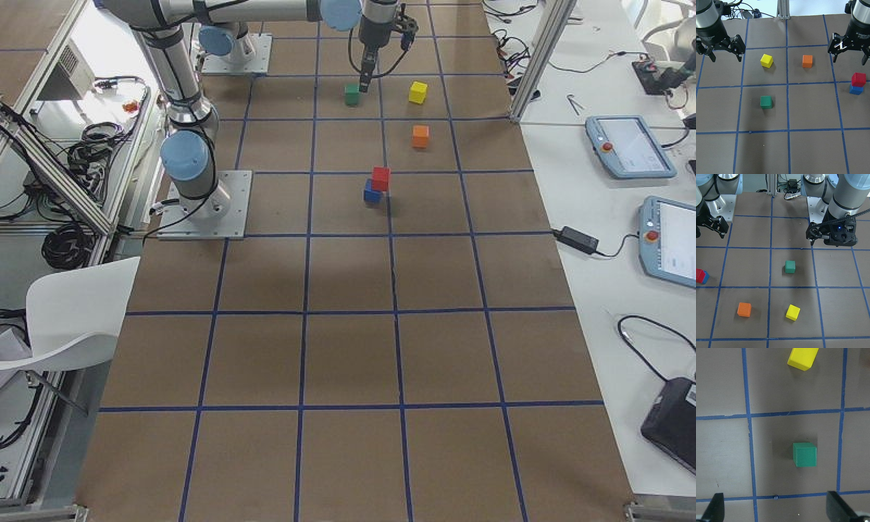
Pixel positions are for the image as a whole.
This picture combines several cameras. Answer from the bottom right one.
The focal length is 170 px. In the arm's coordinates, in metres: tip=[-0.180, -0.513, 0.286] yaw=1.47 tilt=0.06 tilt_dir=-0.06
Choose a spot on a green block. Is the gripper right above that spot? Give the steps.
Green block: at (804, 454)
Where the gripper would land: (765, 438)
Offset right in the picture ≈ 0.093 m
Offset up in the picture ≈ -0.033 m
Picture right, in the arm's axes = (cos(yaw), sin(yaw)) = (cos(1.47), sin(1.47)) = (0.101, 0.995)
Picture up, in the arm's axes = (-sin(yaw), cos(yaw)) = (-0.995, 0.101)
Move = offset right × picture right + offset up × picture up = 0.093 × (0.101, 0.995) + (-0.033) × (-0.995, 0.101) = (0.042, 0.089) m
Goal = tip + move = (-0.180, -0.513) + (0.042, 0.089) = (-0.138, -0.424) m
Length of the move = √(0.042² + 0.089²) = 0.098 m
Lined up (within 0.02 m)? 0.098 ≥ 0.02, so no
